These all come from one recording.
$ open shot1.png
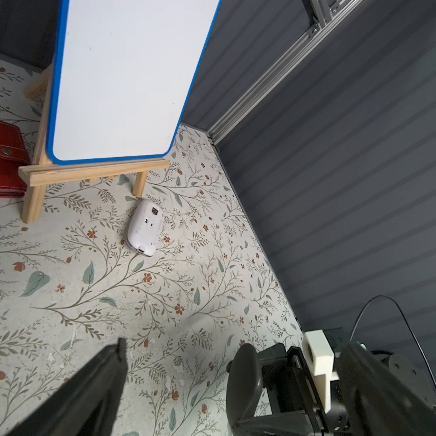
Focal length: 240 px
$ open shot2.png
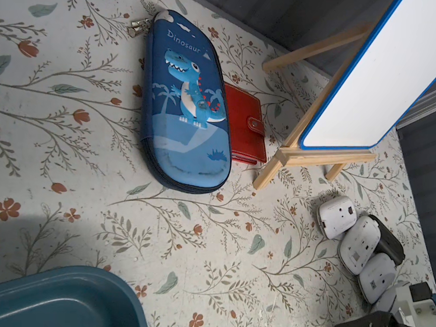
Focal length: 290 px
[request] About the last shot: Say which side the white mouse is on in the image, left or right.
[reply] right
